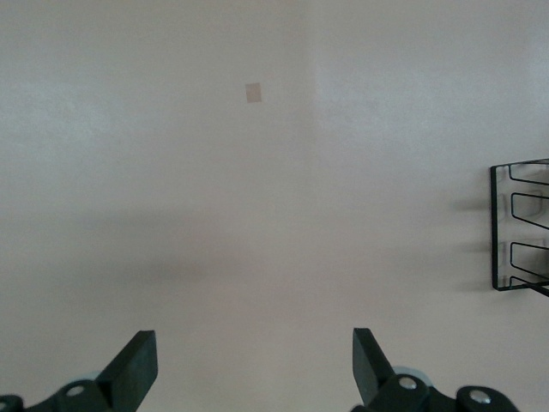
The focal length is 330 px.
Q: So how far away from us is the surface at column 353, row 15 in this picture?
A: approximately 52.5 cm
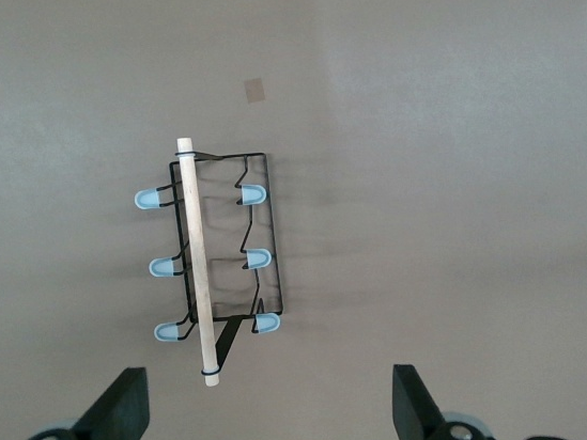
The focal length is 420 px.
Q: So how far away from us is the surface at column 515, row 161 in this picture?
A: approximately 56.0 cm
